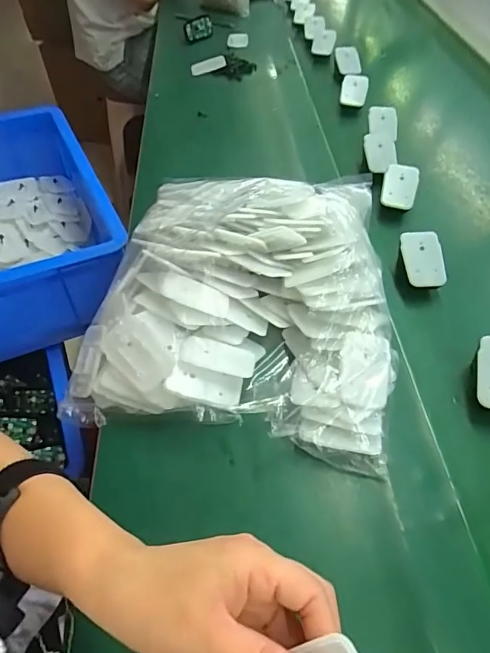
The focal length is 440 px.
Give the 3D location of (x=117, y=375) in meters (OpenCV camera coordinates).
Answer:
(-0.114, 0.044, 0.393)

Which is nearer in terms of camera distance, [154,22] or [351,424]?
[351,424]

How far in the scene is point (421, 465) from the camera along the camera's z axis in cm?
36.6

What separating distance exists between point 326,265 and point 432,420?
0.582ft

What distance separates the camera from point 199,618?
19.9 centimetres

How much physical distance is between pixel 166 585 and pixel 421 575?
289 millimetres

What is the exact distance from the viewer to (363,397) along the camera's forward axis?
374mm

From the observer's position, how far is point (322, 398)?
0.38 metres

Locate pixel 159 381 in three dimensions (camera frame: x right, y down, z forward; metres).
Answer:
(-0.075, 0.049, 0.388)

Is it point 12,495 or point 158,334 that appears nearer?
point 12,495

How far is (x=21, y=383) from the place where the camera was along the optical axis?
612 millimetres

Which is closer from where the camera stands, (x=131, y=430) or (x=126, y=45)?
(x=131, y=430)

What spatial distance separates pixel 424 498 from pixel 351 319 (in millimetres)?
161

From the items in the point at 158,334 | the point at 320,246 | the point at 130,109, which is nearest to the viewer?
the point at 158,334

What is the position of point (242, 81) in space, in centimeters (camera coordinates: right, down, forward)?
(-0.5, -44.9, 80.5)

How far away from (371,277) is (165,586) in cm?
32.9

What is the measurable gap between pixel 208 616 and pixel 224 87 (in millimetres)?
859

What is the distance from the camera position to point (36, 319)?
55.1cm

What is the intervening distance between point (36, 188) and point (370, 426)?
625 mm

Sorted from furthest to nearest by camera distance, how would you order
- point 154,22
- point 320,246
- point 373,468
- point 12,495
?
point 154,22 > point 320,246 > point 373,468 > point 12,495

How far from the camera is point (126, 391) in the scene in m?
0.39

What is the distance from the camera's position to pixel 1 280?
0.48 metres

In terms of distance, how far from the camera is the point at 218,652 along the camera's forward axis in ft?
0.65
